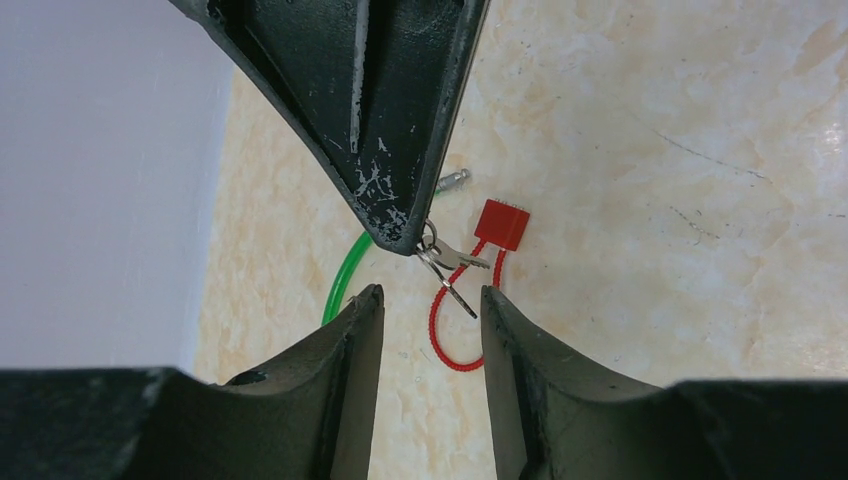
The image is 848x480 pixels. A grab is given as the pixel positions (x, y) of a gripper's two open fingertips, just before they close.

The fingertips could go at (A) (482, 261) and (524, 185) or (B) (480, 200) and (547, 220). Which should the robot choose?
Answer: B

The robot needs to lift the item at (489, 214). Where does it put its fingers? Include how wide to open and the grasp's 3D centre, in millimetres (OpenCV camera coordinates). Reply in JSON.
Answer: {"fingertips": [[485, 187], [523, 280]], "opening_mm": 81, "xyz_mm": [55, -6, 330]}

